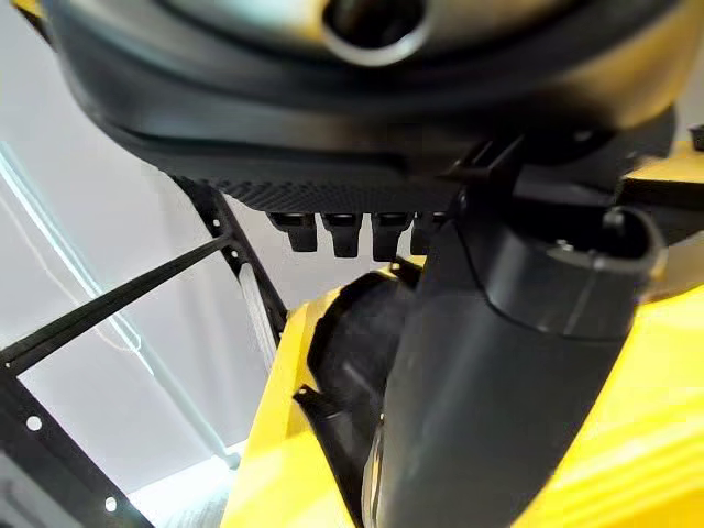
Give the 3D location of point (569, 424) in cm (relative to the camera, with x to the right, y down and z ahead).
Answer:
(4.0, 2.9, 6.6)

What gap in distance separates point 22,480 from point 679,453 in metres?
0.342

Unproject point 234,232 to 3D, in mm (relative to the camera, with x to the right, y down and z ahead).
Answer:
(-245, -84, 618)

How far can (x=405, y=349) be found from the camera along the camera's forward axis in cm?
8.2

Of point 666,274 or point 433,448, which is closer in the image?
point 433,448

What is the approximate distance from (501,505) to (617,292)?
0.205 feet

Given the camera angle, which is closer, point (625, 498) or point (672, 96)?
point (672, 96)

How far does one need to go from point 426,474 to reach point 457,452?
0.039 ft

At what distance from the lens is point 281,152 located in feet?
0.189

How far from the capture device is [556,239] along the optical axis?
2.32 inches

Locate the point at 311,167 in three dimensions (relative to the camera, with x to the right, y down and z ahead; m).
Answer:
(-0.010, -0.020, 0.060)

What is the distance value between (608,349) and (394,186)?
0.048 metres

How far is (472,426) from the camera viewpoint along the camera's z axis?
2.81 inches

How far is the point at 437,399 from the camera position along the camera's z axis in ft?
0.235

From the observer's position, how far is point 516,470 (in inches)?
2.97

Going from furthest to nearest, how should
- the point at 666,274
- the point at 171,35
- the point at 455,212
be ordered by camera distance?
1. the point at 666,274
2. the point at 455,212
3. the point at 171,35

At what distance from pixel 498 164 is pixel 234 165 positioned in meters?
0.048

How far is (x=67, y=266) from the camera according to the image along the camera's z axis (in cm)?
89.5

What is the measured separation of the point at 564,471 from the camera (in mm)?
193

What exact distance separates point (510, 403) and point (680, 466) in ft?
0.661

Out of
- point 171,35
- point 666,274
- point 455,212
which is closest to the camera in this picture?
point 171,35

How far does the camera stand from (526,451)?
7.2 cm

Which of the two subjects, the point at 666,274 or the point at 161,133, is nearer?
the point at 161,133
